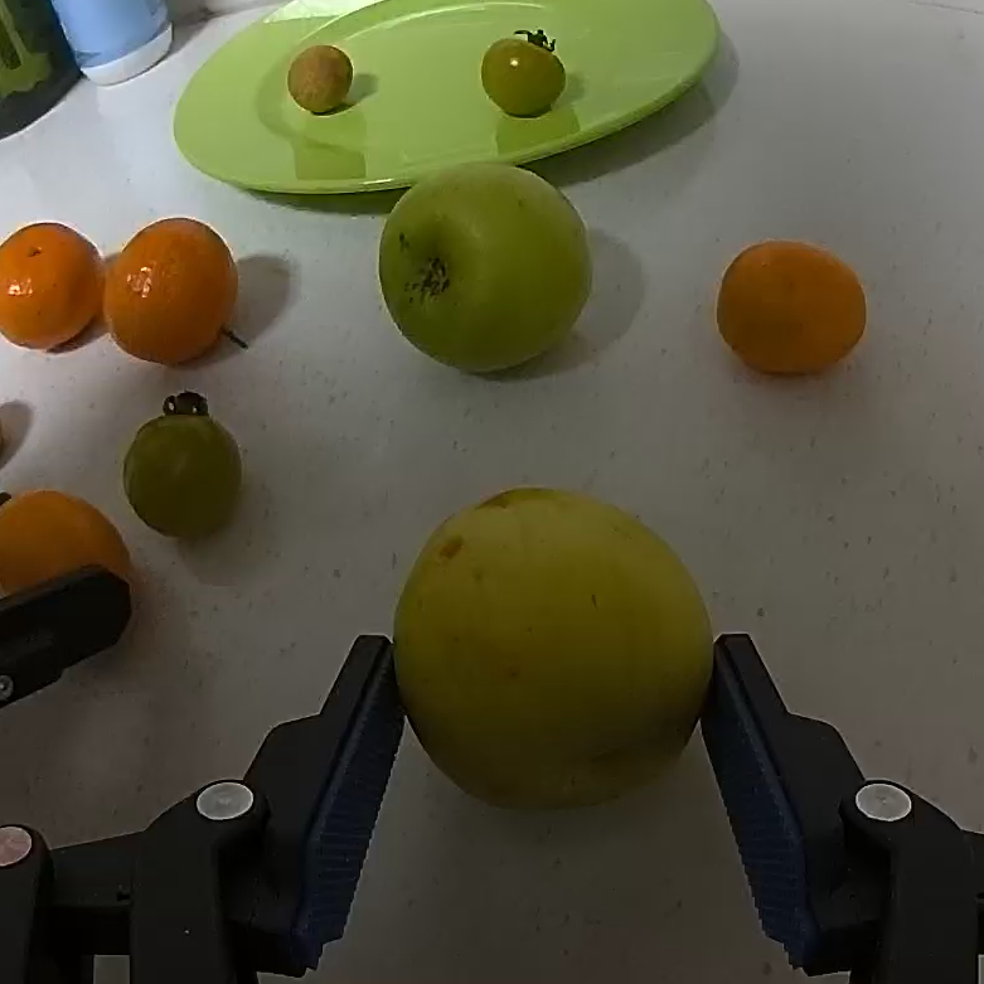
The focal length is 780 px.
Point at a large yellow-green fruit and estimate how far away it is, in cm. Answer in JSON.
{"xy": [551, 636], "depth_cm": 9.9}
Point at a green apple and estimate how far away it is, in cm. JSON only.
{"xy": [480, 250], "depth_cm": 16.1}
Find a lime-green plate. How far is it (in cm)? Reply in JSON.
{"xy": [635, 34], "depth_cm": 27.9}
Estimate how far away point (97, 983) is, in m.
0.109
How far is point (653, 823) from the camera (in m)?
0.127
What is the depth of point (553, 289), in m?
0.166
